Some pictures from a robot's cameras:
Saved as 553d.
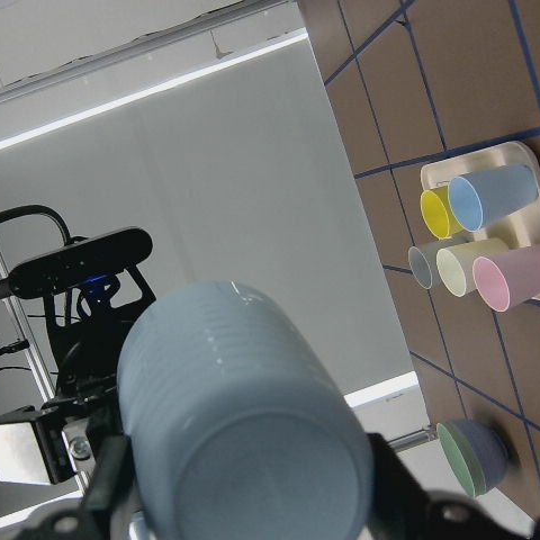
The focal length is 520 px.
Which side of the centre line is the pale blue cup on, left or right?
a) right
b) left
a
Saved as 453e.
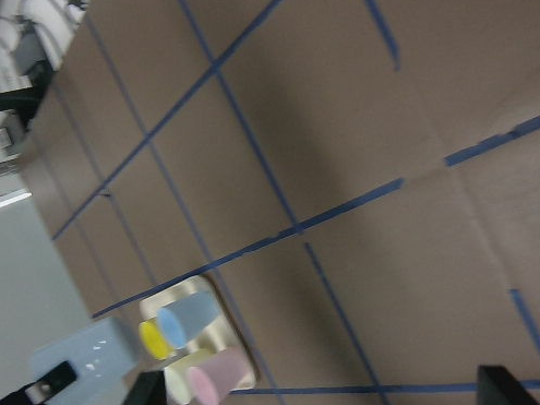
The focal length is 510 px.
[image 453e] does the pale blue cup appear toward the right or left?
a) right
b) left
b
